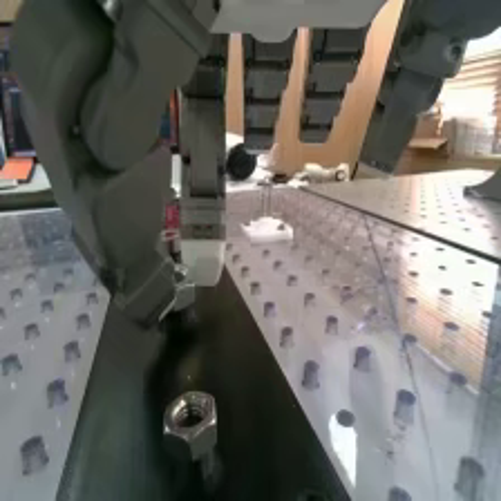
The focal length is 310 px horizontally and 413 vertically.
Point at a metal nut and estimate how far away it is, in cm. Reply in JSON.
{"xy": [191, 419], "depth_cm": 8.0}
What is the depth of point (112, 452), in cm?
8.4
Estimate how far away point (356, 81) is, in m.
2.897
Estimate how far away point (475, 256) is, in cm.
22.4
